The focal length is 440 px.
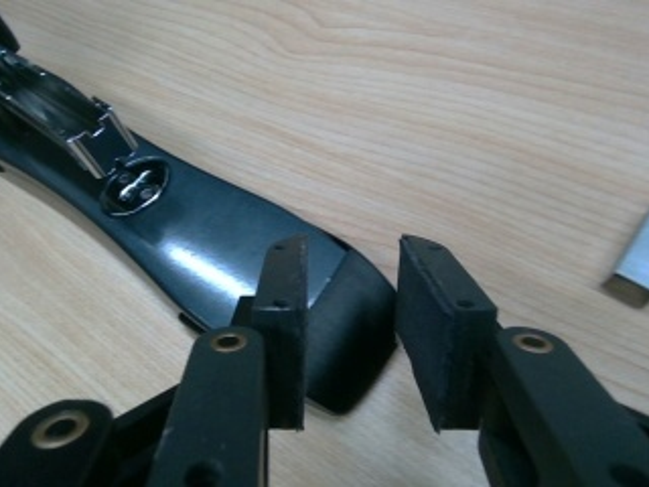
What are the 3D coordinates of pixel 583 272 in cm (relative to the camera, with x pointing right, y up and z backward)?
(8.2, -0.9, -14.1)

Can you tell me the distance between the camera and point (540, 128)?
0.17 m

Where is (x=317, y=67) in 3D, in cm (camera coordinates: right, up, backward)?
(-0.3, 8.4, -21.2)

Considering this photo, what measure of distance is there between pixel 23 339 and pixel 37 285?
2.2 cm

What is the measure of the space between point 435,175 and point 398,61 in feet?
0.23

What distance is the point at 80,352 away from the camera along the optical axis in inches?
5.82

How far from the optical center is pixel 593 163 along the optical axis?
0.16 m

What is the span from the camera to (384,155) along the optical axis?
0.18m

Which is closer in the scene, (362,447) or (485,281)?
(362,447)

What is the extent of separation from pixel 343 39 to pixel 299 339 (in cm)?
19.0

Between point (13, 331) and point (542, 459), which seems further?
point (13, 331)

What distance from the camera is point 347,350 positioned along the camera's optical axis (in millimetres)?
127

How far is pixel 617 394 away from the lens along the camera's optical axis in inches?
4.76

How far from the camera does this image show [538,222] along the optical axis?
0.15m

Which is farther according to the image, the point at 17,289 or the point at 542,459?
the point at 17,289

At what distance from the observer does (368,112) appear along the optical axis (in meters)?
0.19

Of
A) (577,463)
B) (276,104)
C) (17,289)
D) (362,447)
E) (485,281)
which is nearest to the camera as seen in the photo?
(577,463)

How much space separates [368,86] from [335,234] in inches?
3.16

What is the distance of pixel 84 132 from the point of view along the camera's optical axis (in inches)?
5.55

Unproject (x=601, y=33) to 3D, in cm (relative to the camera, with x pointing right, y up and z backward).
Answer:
(12.4, 9.4, -19.8)

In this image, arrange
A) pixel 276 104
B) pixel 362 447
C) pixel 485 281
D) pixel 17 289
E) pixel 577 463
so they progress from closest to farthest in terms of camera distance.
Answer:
1. pixel 577 463
2. pixel 362 447
3. pixel 485 281
4. pixel 17 289
5. pixel 276 104

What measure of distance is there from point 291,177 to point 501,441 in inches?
5.12

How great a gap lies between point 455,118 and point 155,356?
0.15m
